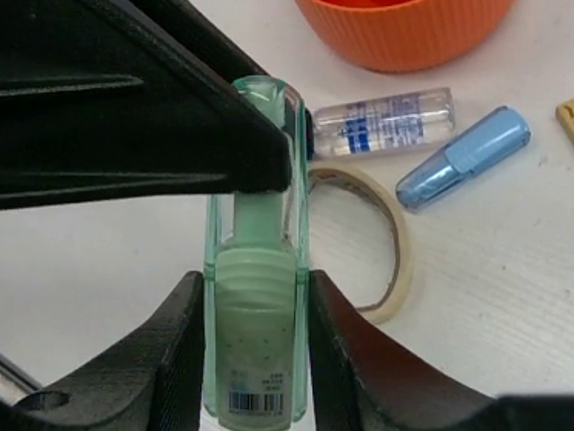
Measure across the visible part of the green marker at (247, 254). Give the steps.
Real size ≈ 2.3 cm
Edges: (207, 254), (307, 255)
Size in the image = sqrt((307 - 207)^2 + (255 - 254)^2) = 100 px
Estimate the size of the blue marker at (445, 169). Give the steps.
Real size ≈ 8.5 cm
Edges: (399, 201), (523, 118)
Size in the image = sqrt((523 - 399)^2 + (201 - 118)^2) = 149 px
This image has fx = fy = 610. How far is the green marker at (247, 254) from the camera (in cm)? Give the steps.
Depth = focal length * real size / size in the image = 610 * 2.3 / 100 = 14.0 cm
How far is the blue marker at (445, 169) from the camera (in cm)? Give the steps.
Depth = focal length * real size / size in the image = 610 * 8.5 / 149 = 34.8 cm
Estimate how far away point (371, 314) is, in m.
0.340
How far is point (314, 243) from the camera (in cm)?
38.1
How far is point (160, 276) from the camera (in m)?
0.412
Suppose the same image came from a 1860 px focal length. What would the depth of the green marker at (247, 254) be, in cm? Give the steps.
Depth = focal length * real size / size in the image = 1860 * 2.3 / 100 = 42.8 cm
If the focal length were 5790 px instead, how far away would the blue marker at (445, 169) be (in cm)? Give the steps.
Depth = focal length * real size / size in the image = 5790 * 8.5 / 149 = 330.3 cm
